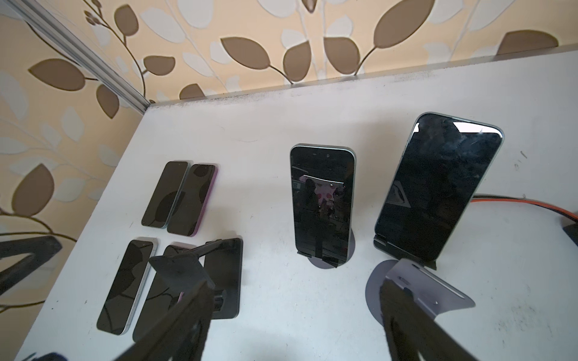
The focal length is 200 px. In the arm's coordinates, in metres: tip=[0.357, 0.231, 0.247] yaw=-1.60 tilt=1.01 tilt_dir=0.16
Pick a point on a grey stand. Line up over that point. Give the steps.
Grey stand: pixel (438, 298)
Where the gripper would land: (339, 297)
Gap right in the image ≈ 0.098 m
Gap up in the image ≈ -0.001 m
Image right, in the arm's axes = (cos(yaw), sin(yaw)) = (cos(-1.60), sin(-1.60)) = (-0.029, -1.000)
Image up, in the arm's axes = (-sin(yaw), cos(yaw)) = (1.000, -0.029)
Move = gap right × image right + gap up × image up = 0.098 × (-0.029, -1.000) + (-0.001) × (1.000, -0.029) = (-0.004, -0.098) m
Goal = tip + move = (0.357, 0.231) + (-0.004, -0.098) = (0.353, 0.133) m
Length of the move = √((-0.004)² + (-0.098)²) = 0.098 m
Lined up to begin with (within 0.02 m)? 0.098 ≥ 0.02, so no
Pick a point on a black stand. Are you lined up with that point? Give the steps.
Black stand: pixel (179, 268)
Where the gripper would land: (339, 297)
Gap right in the image ≈ -0.190 m
Gap up in the image ≈ 0.027 m
Image right, in the arm's axes = (cos(yaw), sin(yaw)) = (cos(-1.60), sin(-1.60)) = (-0.029, -1.000)
Image up, in the arm's axes = (-sin(yaw), cos(yaw)) = (1.000, -0.029)
Move = gap right × image right + gap up × image up = -0.190 × (-0.029, -1.000) + 0.027 × (1.000, -0.029) = (0.033, 0.189) m
Goal = tip + move = (0.357, 0.231) + (0.033, 0.189) = (0.390, 0.420) m
Length of the move = √(0.033² + 0.189²) = 0.192 m
Lined up (within 0.02 m)? 0.192 ≥ 0.02, so no
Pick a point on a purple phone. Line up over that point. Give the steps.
Purple phone: pixel (197, 184)
Where the gripper would land: (339, 297)
Gap right in the image ≈ -0.286 m
Gap up in the image ≈ 0.200 m
Image right, in the arm's axes = (cos(yaw), sin(yaw)) = (cos(-1.60), sin(-1.60)) = (-0.029, -1.000)
Image up, in the arm's axes = (-sin(yaw), cos(yaw)) = (1.000, -0.029)
Move = gap right × image right + gap up × image up = -0.286 × (-0.029, -1.000) + 0.200 × (1.000, -0.029) = (0.208, 0.280) m
Goal = tip + move = (0.357, 0.231) + (0.208, 0.280) = (0.565, 0.511) m
Length of the move = √(0.208² + 0.280²) = 0.349 m
Lined up to begin with (within 0.02 m)? 0.349 ≥ 0.02, so no
